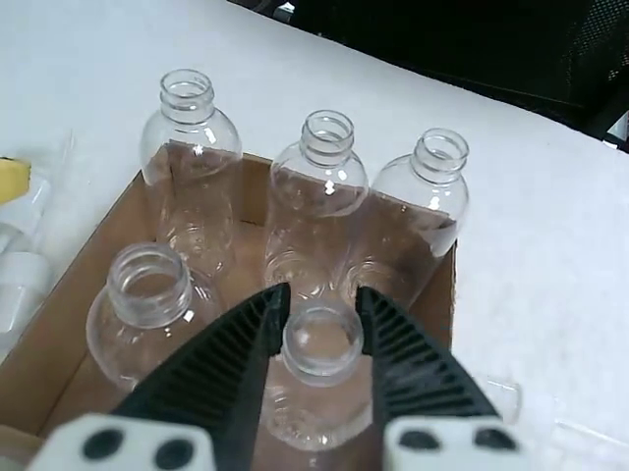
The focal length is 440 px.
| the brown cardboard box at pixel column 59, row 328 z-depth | 18.7cm |
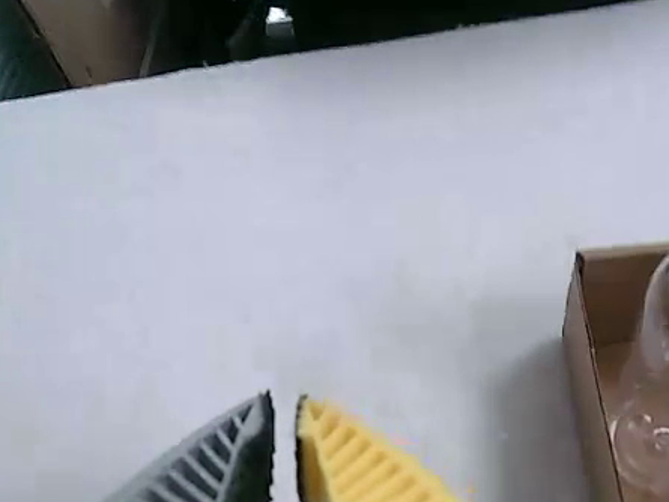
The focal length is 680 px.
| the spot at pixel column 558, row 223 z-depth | 30.0cm |
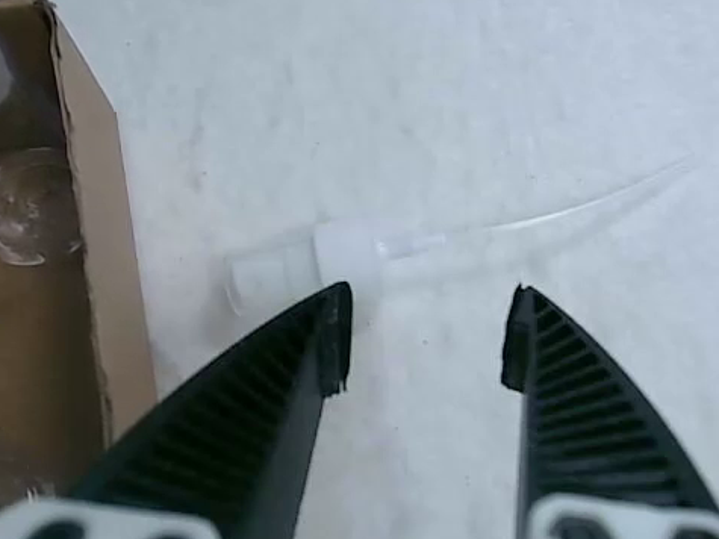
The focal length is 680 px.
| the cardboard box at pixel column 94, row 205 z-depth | 17.3cm |
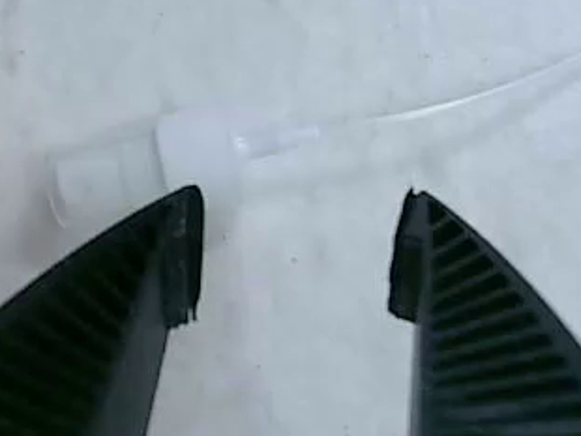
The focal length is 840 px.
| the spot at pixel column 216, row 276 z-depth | 19.9cm |
